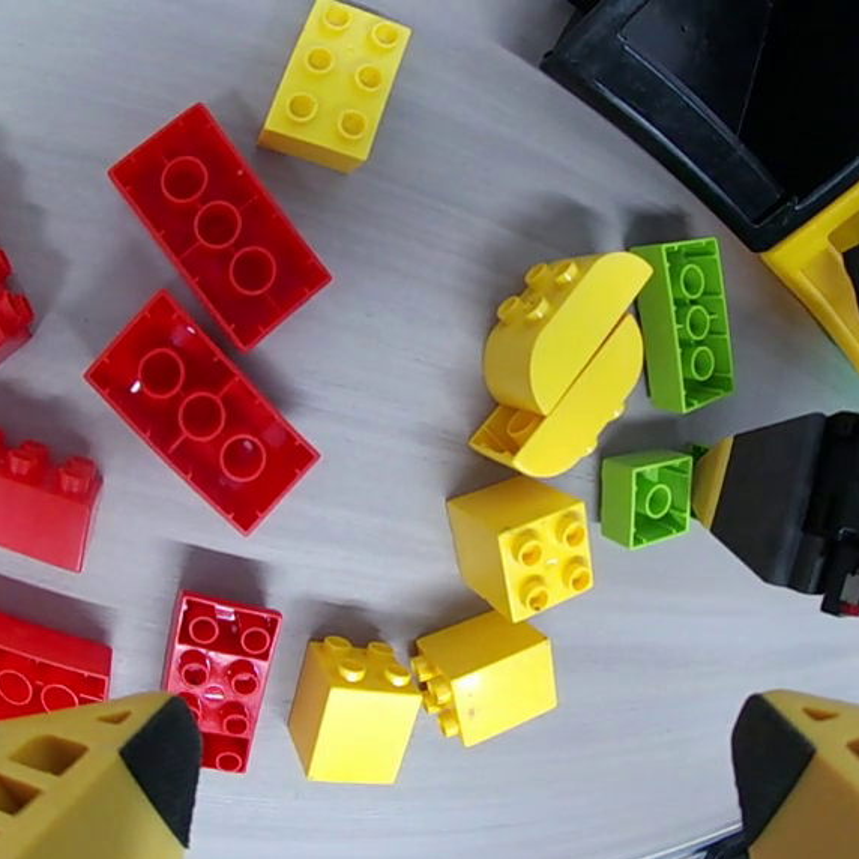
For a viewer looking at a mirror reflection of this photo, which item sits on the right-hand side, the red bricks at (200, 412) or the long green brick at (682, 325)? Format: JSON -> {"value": "the red bricks"}
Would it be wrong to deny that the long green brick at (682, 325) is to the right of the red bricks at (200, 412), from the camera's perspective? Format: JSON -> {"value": "yes"}
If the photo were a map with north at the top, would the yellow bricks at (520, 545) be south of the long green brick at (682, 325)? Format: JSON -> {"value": "yes"}
